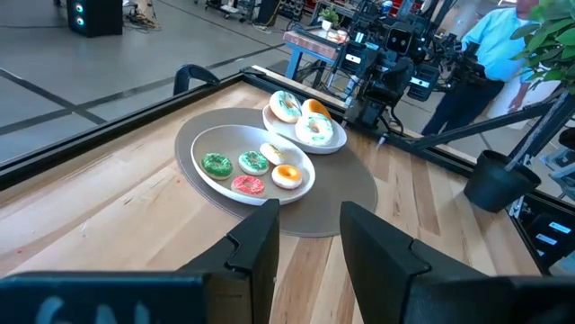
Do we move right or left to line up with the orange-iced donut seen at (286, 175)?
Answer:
Left.
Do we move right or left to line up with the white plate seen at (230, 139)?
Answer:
Left.
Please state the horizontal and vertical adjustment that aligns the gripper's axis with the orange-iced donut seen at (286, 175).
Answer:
Left 0.017 m, down 0.121 m.
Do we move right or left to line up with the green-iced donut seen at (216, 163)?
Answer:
Left.
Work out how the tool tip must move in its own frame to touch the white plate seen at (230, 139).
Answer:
Left 0.117 m, down 0.080 m, forward 0.403 m.
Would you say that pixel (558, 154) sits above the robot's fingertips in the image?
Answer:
Yes.
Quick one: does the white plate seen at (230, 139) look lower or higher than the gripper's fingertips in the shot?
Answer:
Higher.
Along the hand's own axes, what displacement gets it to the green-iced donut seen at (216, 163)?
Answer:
Left 0.120 m, down 0.091 m, forward 0.312 m.
